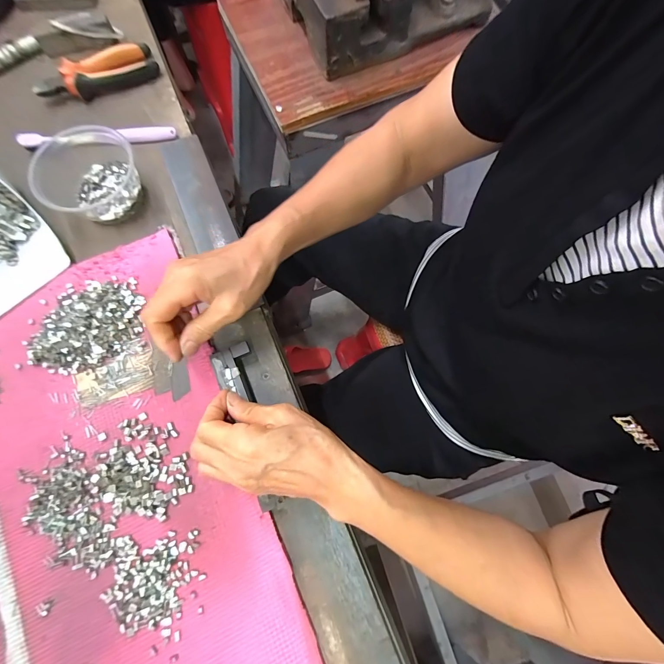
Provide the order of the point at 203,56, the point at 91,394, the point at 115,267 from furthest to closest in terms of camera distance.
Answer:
the point at 203,56
the point at 115,267
the point at 91,394

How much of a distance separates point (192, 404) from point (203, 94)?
1598 millimetres

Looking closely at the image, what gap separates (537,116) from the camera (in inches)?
8.51

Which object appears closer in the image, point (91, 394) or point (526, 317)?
point (526, 317)

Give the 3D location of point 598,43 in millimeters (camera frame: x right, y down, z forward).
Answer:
(147, -159, 175)

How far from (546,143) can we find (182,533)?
1.377ft

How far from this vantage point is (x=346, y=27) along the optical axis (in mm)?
421

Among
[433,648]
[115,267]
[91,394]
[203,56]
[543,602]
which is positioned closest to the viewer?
[543,602]

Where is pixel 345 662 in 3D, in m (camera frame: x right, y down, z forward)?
(0.011, 0.282, 0.271)

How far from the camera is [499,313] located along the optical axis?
0.26m

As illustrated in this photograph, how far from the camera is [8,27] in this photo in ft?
1.49

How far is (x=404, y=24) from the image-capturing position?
0.45 metres

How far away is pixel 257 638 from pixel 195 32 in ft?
4.75

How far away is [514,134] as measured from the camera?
0.24 m

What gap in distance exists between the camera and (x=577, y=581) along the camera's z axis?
0.22m

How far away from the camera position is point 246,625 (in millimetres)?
270

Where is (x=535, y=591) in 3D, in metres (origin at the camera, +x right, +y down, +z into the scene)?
(0.148, 0.189, 0.232)

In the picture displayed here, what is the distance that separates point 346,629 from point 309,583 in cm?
4.8

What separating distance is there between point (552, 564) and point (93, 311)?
1.532 feet

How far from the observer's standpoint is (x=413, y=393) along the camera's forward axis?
18.90 inches

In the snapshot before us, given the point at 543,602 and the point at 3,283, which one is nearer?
the point at 543,602

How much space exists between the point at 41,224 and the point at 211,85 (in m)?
1.06

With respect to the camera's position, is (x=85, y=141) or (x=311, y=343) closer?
(x=85, y=141)
